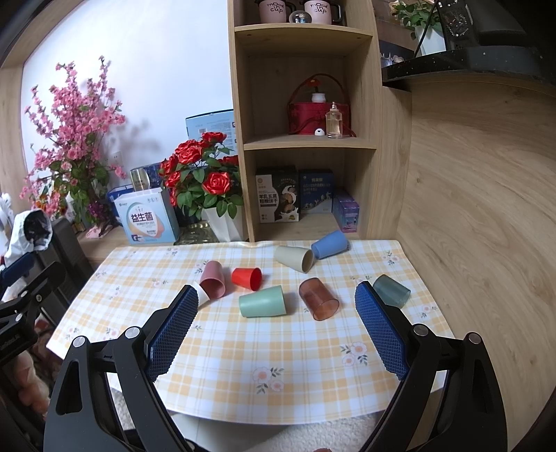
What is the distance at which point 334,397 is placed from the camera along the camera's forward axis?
30.4 cm

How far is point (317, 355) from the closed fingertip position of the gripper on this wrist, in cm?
35.9

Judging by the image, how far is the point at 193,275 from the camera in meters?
0.636

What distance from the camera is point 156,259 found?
0.720 meters

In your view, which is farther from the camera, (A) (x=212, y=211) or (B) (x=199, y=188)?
(A) (x=212, y=211)

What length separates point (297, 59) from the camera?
70.4 cm

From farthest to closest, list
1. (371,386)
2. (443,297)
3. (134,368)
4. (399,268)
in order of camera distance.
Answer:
(399,268) → (443,297) → (371,386) → (134,368)

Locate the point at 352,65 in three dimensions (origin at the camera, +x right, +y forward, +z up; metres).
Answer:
(0.297, 0.599, 0.633)

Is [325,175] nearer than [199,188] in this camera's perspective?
No

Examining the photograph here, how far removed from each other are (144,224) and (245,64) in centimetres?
77.0

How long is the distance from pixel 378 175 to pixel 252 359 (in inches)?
24.84

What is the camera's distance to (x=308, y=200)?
0.966 m

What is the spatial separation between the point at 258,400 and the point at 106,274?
28.34 inches

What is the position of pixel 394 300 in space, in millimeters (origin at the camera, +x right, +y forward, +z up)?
(290, 439, -166)

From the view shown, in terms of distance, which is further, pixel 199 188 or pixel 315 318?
pixel 199 188

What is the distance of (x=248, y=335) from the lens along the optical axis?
0.449m

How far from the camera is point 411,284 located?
0.532 meters

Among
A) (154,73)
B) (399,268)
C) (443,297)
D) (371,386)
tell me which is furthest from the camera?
(154,73)

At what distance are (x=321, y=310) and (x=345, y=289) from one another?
5.27 inches

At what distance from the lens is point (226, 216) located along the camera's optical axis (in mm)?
707

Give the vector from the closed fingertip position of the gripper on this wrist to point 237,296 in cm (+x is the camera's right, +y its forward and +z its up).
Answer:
(-10.2, 42.9, -13.9)

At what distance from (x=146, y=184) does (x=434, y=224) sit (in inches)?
43.65

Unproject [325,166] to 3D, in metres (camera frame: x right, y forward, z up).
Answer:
(0.235, 0.946, 0.299)

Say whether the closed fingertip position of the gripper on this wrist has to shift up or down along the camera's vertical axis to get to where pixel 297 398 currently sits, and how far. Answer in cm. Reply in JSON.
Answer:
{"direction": "down", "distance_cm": 27.7}

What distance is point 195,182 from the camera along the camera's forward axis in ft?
1.983

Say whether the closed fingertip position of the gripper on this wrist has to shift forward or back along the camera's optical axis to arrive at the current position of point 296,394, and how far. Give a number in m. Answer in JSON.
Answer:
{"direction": "forward", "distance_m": 0.191}

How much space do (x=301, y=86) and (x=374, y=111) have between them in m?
0.339
